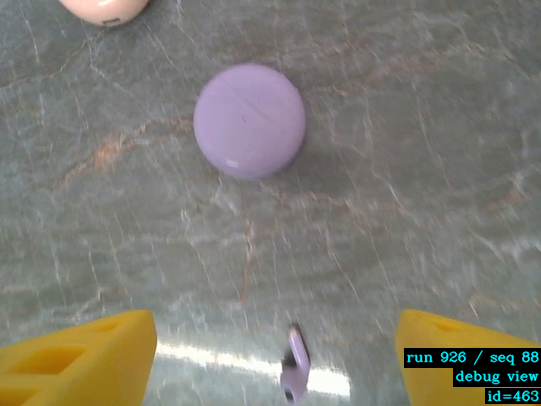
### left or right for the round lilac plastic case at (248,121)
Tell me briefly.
From what I can see, left.

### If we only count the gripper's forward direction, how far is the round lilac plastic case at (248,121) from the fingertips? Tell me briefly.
71 millimeters.

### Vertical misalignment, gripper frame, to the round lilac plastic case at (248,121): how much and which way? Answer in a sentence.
You need 42 millimeters up.

